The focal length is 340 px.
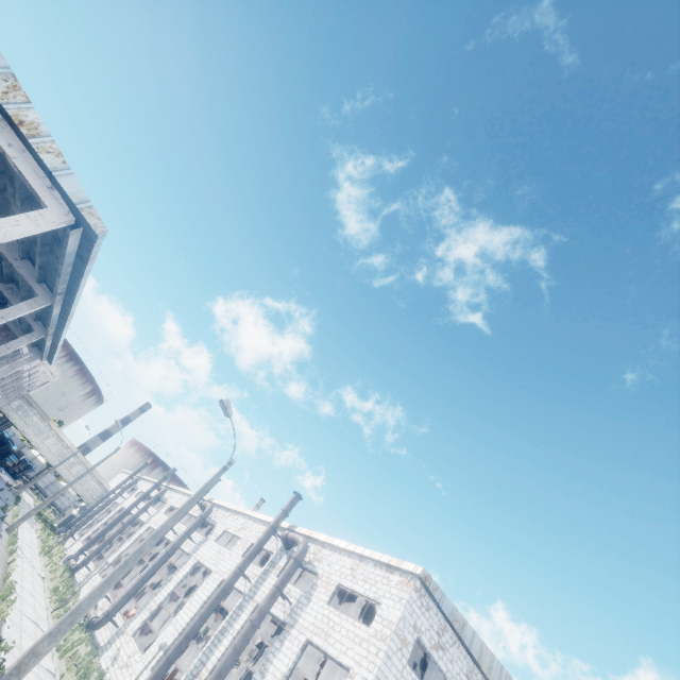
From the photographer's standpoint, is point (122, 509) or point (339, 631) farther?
point (122, 509)

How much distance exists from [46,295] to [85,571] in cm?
3435

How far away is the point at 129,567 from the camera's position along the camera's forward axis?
37.6 feet

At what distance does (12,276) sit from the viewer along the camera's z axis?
1684cm

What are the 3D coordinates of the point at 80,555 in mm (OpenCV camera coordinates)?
(-27100, 22445, 35469)

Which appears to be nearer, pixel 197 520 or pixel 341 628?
pixel 341 628

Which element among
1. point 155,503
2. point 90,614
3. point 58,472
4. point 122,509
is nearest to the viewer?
point 90,614

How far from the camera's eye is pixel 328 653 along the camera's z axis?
46.7 ft

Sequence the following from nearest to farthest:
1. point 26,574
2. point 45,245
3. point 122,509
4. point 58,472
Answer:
1. point 45,245
2. point 26,574
3. point 122,509
4. point 58,472

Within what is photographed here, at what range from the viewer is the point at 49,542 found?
113 feet

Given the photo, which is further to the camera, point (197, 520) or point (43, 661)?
point (197, 520)

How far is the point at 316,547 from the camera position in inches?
783

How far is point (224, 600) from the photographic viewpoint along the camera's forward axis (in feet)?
152

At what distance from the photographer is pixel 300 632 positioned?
15.7 m

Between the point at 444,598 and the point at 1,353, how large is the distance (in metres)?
23.9

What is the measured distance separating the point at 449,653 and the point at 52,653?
729 inches

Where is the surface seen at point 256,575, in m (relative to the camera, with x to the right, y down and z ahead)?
(-5.02, 14.17, 20.47)

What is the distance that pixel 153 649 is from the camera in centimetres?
1959

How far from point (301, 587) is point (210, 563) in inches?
432

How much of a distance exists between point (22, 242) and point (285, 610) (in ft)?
64.8

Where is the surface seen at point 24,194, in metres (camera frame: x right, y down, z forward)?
(-8.85, -4.08, 9.55)

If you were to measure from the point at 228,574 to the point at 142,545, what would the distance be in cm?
1273

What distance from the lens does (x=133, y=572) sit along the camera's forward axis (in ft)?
98.5
